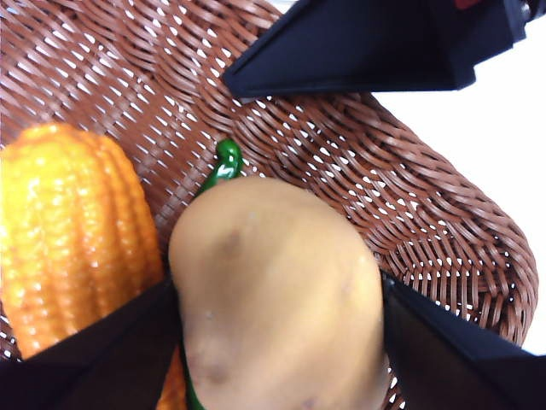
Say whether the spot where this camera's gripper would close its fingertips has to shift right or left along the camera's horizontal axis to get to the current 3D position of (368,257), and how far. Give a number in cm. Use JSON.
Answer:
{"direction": "right", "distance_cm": 2.6}

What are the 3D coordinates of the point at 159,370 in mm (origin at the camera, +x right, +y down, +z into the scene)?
(-33, 45, 107)

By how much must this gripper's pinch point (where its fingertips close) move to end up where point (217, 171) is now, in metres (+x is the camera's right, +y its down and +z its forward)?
(-0.029, -0.043, 0.051)

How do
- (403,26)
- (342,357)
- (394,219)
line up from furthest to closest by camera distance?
1. (394,219)
2. (403,26)
3. (342,357)

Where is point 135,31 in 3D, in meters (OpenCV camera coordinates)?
(-0.062, -0.076, 0.169)

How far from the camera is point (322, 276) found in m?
0.101

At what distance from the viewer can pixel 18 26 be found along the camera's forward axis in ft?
0.546

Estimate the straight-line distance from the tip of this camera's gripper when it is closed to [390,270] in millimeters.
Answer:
103

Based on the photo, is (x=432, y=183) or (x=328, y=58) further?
(x=432, y=183)

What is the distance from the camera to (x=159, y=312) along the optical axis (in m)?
0.106

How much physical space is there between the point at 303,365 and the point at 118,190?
0.090m

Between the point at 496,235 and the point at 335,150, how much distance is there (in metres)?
0.083

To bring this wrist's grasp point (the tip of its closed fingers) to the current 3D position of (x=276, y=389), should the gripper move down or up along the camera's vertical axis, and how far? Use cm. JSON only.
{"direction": "down", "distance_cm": 1.7}

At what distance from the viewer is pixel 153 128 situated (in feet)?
0.603

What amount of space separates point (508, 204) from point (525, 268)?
0.283ft

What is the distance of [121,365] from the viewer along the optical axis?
0.088m

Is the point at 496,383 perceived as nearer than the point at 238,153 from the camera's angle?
Yes

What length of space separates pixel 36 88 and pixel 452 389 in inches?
7.55

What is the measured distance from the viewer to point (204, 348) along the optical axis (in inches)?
3.91

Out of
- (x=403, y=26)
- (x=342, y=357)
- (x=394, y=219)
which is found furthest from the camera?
(x=394, y=219)

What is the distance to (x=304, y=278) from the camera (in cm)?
9.9

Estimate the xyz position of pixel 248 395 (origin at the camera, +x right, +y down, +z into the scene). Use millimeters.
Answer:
(-7, 46, 94)

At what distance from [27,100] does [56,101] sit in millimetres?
12

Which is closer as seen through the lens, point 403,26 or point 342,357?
point 342,357

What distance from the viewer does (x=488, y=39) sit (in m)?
0.104

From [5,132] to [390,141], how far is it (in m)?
0.170

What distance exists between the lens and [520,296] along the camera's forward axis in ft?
0.588
